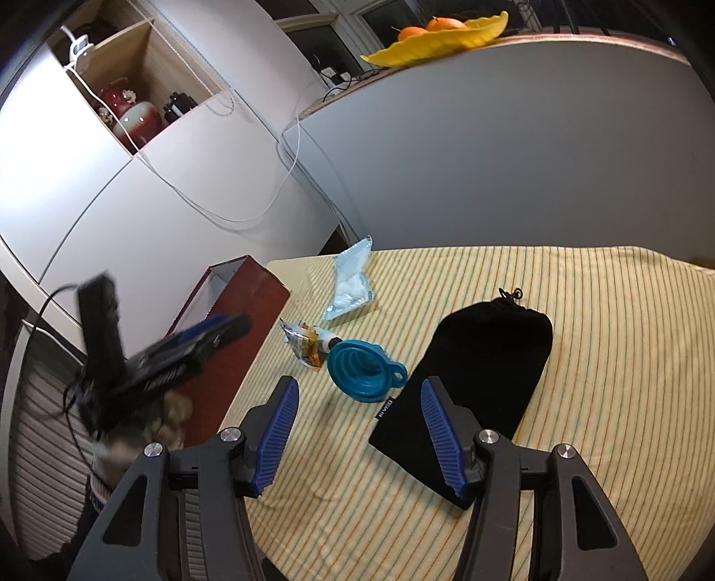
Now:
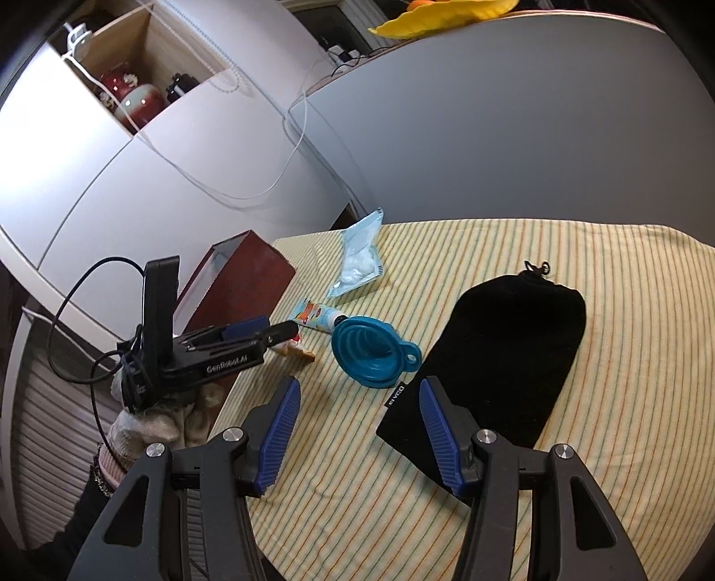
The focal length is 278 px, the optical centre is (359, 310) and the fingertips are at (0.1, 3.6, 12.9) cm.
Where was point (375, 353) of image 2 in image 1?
[366, 372]
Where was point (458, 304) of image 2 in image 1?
[440, 327]
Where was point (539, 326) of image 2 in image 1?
[509, 345]
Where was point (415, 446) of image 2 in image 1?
[404, 451]
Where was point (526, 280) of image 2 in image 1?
[499, 307]
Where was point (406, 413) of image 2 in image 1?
[397, 422]
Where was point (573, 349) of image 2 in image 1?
[541, 365]
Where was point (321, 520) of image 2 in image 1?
[321, 522]
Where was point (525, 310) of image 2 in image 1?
[497, 332]
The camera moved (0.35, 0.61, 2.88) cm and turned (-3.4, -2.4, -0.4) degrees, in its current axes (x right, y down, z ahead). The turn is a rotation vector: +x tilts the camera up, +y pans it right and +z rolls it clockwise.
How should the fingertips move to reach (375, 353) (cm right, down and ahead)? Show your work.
In image 1: (366, 372)
Lens distortion: small
Corrected for the turn = (366, 372) rotated by (3.4, 2.4, 0.4) degrees = (377, 355)
Parallax in x = 377 − 375 = 2 px, too small to triangulate
Depth by eye ≈ 23.4 cm
Right of the camera = (x − centre x) × depth / focal length = (375 − 359) × 23.4 / 278 = 1.3 cm
Down from the camera = (y − centre y) × depth / focal length = (353 − 310) × 23.4 / 278 = 3.6 cm
From the fingertips = (right, down, depth) − fingertips = (1.3, 3.6, 23.4) − (0.1, 3.6, 12.9) = (1.2, 0.0, 10.5) cm
Between the fingers? no
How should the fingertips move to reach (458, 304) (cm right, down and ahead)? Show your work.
In image 1: (440, 327)
Lens distortion: small
Corrected for the turn = (440, 327) rotated by (3.4, 2.4, 0.4) degrees = (453, 311)
Parallax in y = 311 − 304 = 7 px, too small to triangulate
Depth by eye ≈ 19.7 cm
Right of the camera ≈ 7.3 cm
Down from the camera ≈ -0.5 cm
From the fingertips = (right, down, depth) − fingertips = (7.3, -0.5, 19.7) − (0.1, 3.6, 12.9) = (7.2, -4.1, 6.8) cm
Between the fingers? no
